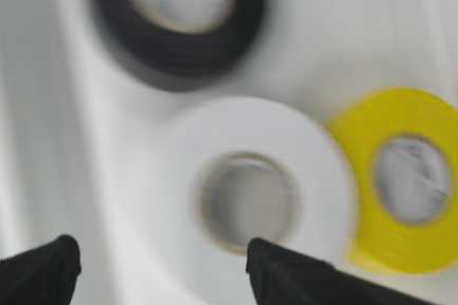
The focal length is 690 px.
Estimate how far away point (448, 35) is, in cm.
29.2
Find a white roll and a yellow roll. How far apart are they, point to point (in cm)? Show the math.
White roll: pixel (254, 144), depth ~ 23.9 cm
Yellow roll: pixel (391, 245), depth ~ 26.3 cm
Difference in the image plane ~ 6.5 cm
Depth difference = 26.3 - 23.9 = 2.4 cm
Straight-line distance = sqrt(difference in the image plane**2 + depth difference**2) = sqrt(6.5**2 + 2.4**2) = 6.9 cm
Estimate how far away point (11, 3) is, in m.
0.249
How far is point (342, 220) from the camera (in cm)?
23.9
